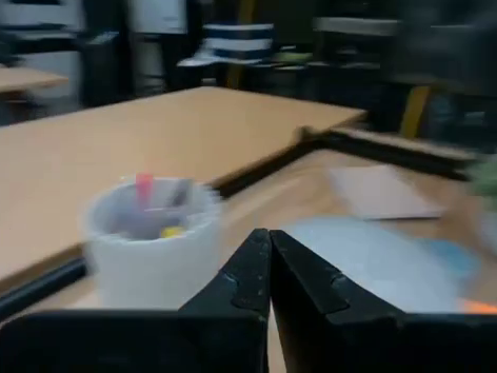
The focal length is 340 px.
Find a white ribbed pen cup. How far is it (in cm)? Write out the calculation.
Pixel: (150, 273)
Edge pixels: (87, 243), (219, 243)
Size in pixels = 219 - 87 = 132 px
True size ≈ 10.7 cm
Depth = focal length · true size / size in pixels = 340 · 10.7 / 132 = 27.6 cm
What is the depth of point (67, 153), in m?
0.79
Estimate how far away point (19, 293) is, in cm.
35.2
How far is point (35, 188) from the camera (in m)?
0.63
